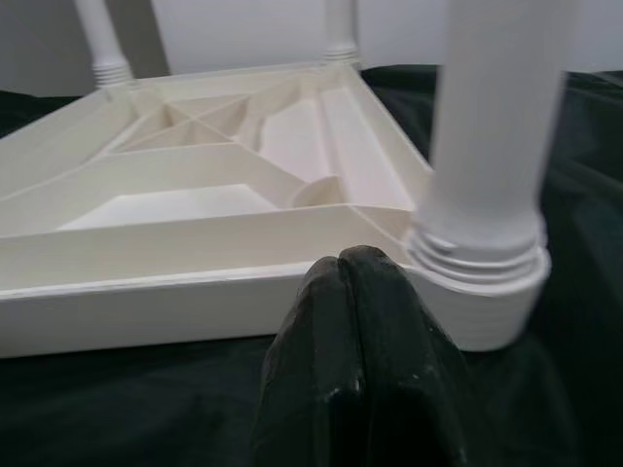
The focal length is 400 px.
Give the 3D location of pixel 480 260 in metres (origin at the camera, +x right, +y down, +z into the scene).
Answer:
(0.058, 0.011, 0.134)

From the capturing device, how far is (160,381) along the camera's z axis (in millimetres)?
151

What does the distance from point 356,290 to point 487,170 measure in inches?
2.86

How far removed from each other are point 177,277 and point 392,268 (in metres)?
0.10

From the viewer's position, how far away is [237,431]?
0.434ft

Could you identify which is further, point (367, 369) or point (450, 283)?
point (450, 283)

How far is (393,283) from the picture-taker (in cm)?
7.3

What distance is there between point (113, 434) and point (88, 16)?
0.54 meters

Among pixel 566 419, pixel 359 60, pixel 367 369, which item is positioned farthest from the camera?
pixel 359 60

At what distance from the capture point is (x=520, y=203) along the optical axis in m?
0.13

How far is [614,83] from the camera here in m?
0.46

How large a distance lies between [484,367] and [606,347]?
0.150 ft

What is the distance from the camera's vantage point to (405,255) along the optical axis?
15.2 centimetres

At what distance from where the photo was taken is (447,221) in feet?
0.45

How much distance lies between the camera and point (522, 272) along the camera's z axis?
0.14 m

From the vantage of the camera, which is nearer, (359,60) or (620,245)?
(620,245)

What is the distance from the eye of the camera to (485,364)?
15.0 cm

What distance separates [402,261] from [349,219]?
30 mm

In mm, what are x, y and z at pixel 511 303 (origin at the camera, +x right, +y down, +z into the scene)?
(72, 27, 140)

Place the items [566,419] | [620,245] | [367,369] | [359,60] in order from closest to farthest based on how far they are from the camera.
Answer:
1. [367,369]
2. [566,419]
3. [620,245]
4. [359,60]

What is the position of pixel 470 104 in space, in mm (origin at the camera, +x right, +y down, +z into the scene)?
(47, -36, 115)
